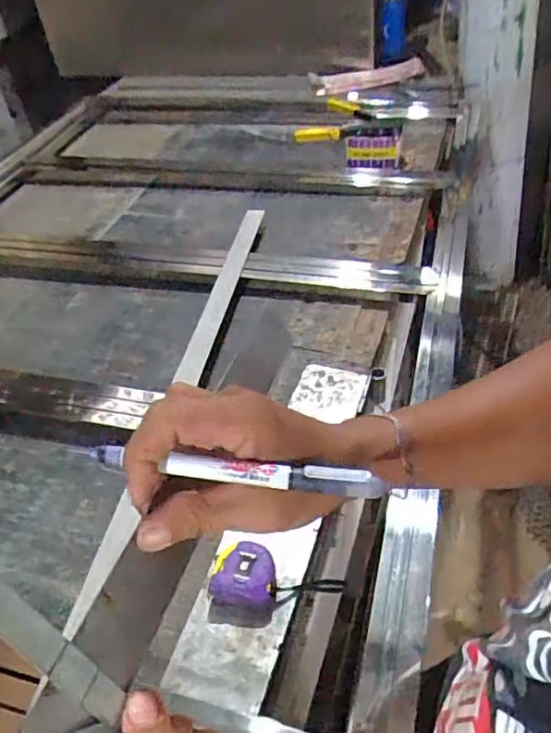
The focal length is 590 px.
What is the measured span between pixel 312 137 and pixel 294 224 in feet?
0.943

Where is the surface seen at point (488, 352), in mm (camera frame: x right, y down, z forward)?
(756, -49, 2092)

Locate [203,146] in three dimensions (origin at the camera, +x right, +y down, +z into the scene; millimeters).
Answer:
(-192, -589, 1564)

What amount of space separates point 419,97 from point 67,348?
1.301 meters

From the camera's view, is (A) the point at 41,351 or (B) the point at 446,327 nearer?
(B) the point at 446,327

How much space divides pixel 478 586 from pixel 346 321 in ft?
2.742

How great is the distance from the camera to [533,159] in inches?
79.33

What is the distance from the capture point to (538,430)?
0.382 metres

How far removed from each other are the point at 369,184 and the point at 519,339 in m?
1.109

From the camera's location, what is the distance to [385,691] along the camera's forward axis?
80.8cm

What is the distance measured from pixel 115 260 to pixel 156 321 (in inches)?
7.48

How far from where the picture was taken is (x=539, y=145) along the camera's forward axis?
2.003 meters

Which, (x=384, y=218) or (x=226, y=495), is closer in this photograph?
(x=226, y=495)

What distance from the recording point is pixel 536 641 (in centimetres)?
28.6

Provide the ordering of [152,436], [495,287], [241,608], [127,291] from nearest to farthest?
[152,436] → [241,608] → [127,291] → [495,287]

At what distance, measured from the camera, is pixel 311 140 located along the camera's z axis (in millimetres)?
1401

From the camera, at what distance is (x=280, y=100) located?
5.676 ft

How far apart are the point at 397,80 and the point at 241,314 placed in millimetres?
1155

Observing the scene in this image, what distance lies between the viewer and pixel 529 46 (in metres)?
1.737

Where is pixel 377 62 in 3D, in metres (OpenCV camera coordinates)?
(0.336, -1.001, 1.926)

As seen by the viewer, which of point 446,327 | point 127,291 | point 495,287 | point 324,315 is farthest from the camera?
point 495,287

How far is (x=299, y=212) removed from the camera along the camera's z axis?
1289 mm

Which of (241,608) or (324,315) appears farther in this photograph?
(324,315)
